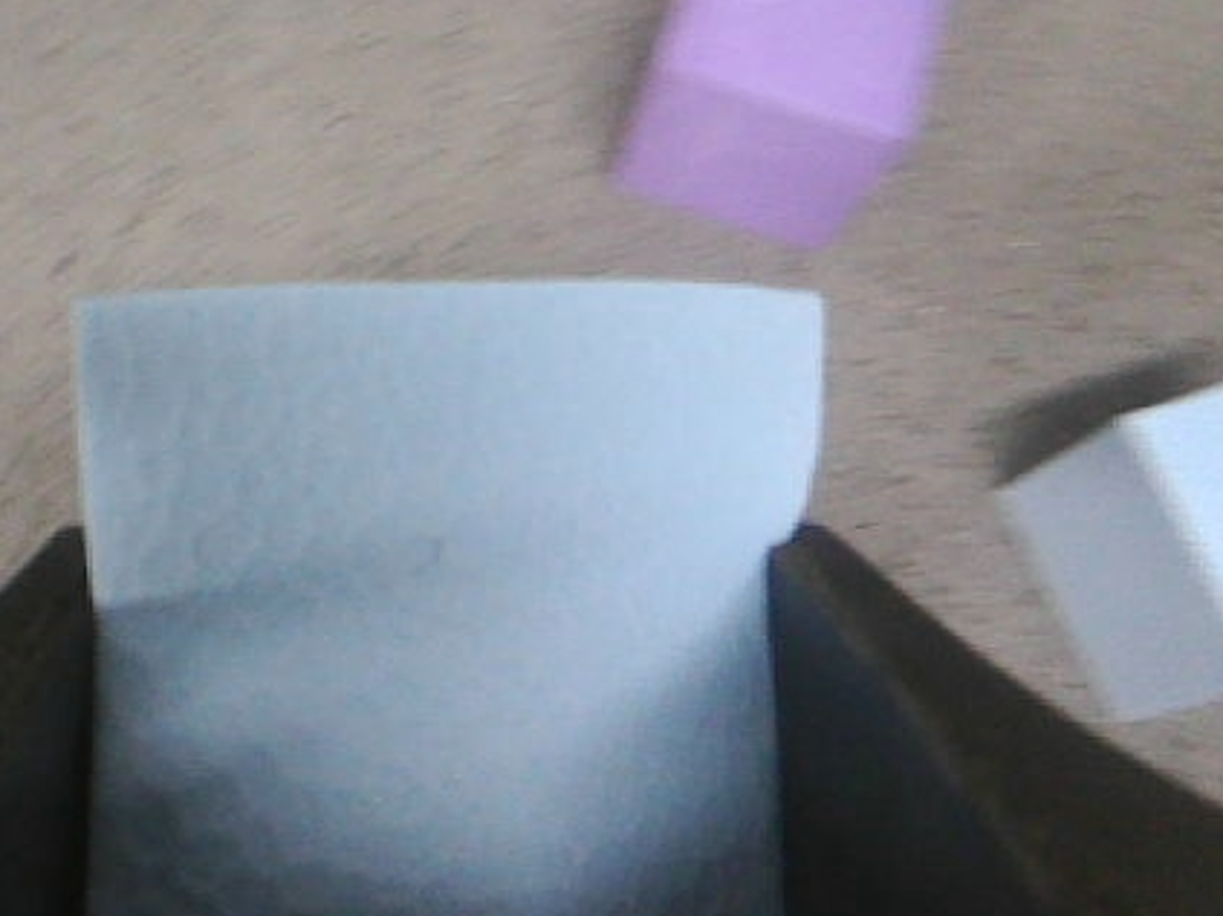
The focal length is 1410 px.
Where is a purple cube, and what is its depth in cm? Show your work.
Location: (782, 99)
Endpoints: (665, 26), (924, 109)
Span in the image = sqrt((924 - 665)**2 + (109 - 26)**2) = 272 px
True span ~ 6.3 cm
Distance from the camera = focal length * true span / span in the image = 1410 * 6.3 / 272 = 32.7 cm
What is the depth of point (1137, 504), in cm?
30.6
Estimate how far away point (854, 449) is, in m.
0.358
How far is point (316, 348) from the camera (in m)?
0.096
